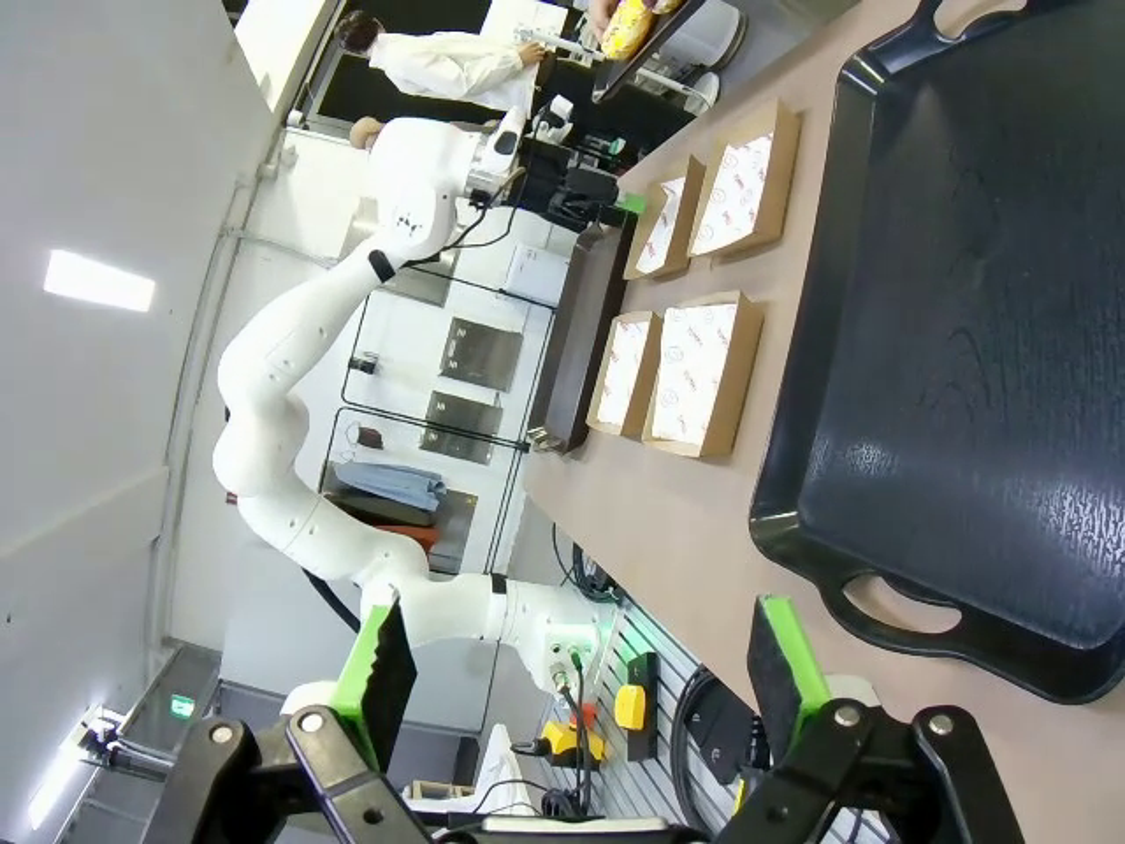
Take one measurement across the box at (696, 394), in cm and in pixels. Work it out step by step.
Real size ~ 14.7 cm
Endpoints: (684, 453), (719, 294)
Apparent size = sqrt((719 - 684)**2 + (453 - 294)**2) = 163 px
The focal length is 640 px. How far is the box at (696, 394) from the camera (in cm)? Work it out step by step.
Distance = focal length * real size / apparent size = 640 * 14.7 / 163 = 57.7 cm
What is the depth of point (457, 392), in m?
4.162
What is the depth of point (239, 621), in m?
3.859
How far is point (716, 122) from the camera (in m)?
0.688
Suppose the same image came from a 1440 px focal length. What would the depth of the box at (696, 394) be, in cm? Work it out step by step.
Distance = focal length * real size / apparent size = 1440 * 14.7 / 163 = 129.9 cm
